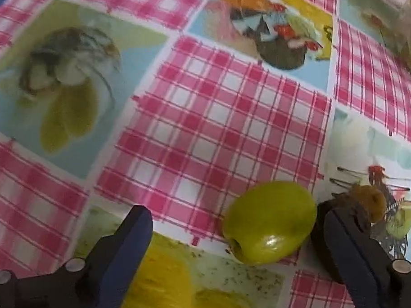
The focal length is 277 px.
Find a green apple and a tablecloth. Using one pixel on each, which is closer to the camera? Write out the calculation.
Green apple: pixel (270, 221), depth ≈ 12.0 cm
Tablecloth: pixel (214, 106), depth ≈ 17.5 cm
Depths: 12.0 < 17.5
Closer: green apple
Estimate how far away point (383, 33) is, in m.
0.29
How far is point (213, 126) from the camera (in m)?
0.17
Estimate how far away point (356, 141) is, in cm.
19.7
